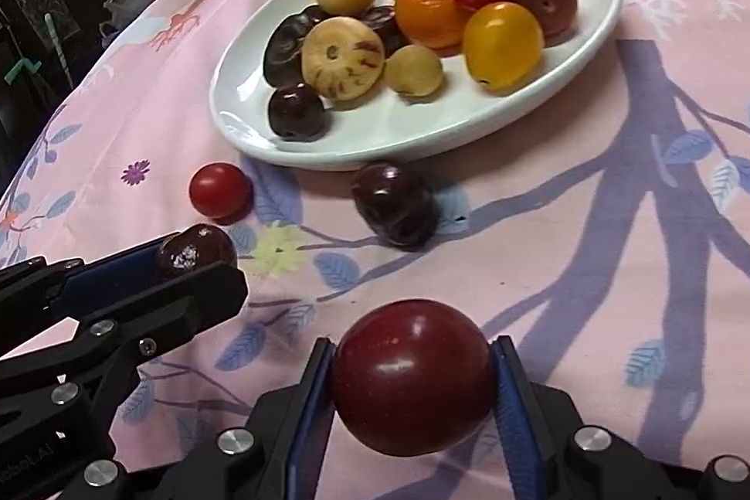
Question: Set the gripper width for the dark cherry at (394, 202): how wide is it?
Answer: About 0.027 m.

Question: which is nearer, the dark cherry at (394, 202) or the white plate
Answer: The dark cherry.

Question: Give me the longest visible dimension of the dark cherry at (394, 202).
Answer: About 0.038 m.

